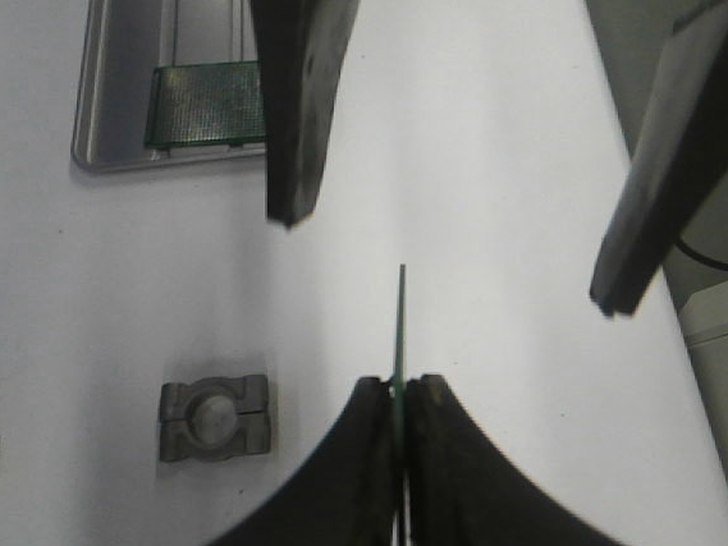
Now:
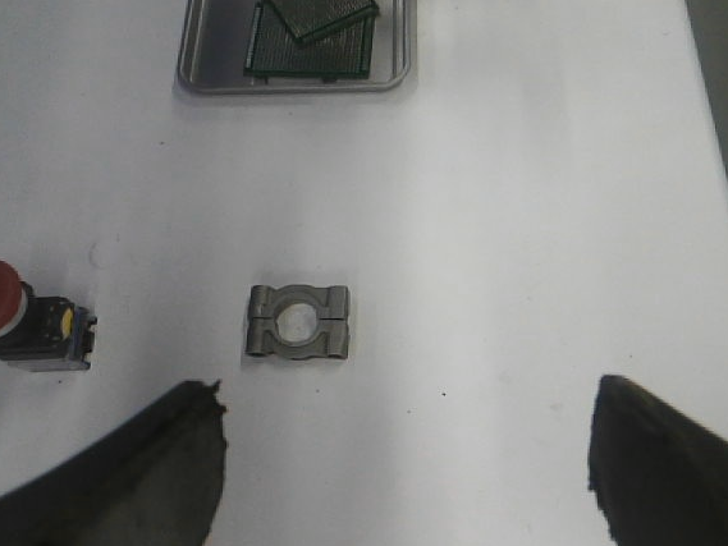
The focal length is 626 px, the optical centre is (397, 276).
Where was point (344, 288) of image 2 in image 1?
[261, 376]
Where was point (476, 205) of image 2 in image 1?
[398, 267]
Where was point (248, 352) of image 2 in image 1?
[163, 459]
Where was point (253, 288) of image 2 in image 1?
[164, 386]
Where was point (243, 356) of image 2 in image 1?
[158, 463]
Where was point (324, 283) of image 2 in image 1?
[240, 371]
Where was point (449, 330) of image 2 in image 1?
hidden
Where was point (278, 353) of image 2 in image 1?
[194, 457]
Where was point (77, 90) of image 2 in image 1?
out of view
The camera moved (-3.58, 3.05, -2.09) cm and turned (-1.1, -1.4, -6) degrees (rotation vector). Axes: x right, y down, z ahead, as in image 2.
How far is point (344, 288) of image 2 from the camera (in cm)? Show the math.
In image 1: (261, 376)
Lens distortion: small
With the camera's turn undone = (261, 376) rotated by (1.1, 1.4, 6) degrees = (268, 349)
Parallax in x = 268 − 344 = -76 px
Pixels from centre = 268 − 397 = -129 px
Depth = (focal length × move right − pixels from centre × move ahead) ÷ parallax = (626 × (-3.58) − (-129) × (-2.09)) ÷ (-76) = (-2241.08 − 269.61) ÷ (-76) = -2510.69 ÷ (-76) = 33.0 cm
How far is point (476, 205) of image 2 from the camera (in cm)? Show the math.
In image 1: (398, 267)
Lens distortion: small
With the camera's turn undone = (398, 267) rotated by (1.1, 1.4, 6) degrees = (415, 256)
Parallax in x = 415 − 476 = -61 px
Pixels from centre = 415 − 397 = 18 px
Depth = (focal length × move right − pixels from centre × move ahead) ÷ parallax = (626 × (-3.58) − 18 × (-2.09)) ÷ (-61) = (-2241.08 − (-37.62)) ÷ (-61) = -2203.46 ÷ (-61) = 36.1 cm
